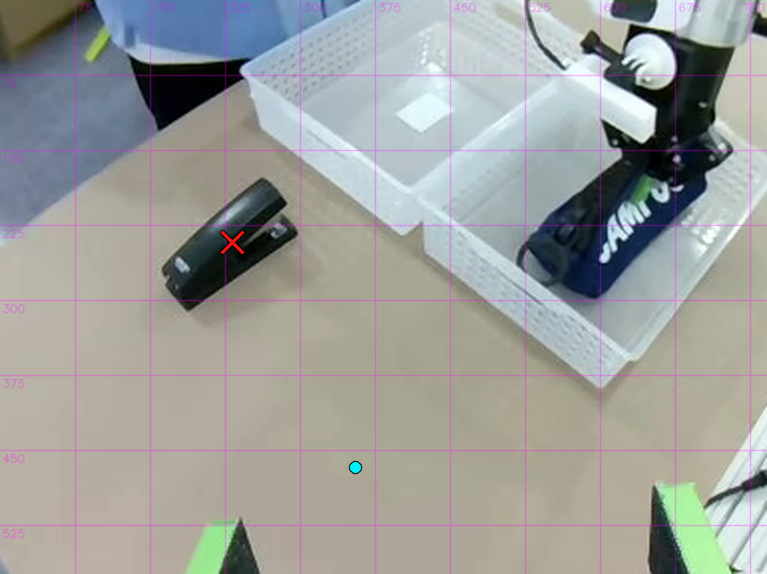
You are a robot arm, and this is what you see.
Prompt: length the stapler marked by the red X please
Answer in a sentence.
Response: It's 119 mm long.

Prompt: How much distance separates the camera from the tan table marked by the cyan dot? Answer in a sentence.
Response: The tan table marked by the cyan dot sits about 520 mm away.

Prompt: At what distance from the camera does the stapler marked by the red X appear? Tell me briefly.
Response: About 563 mm.

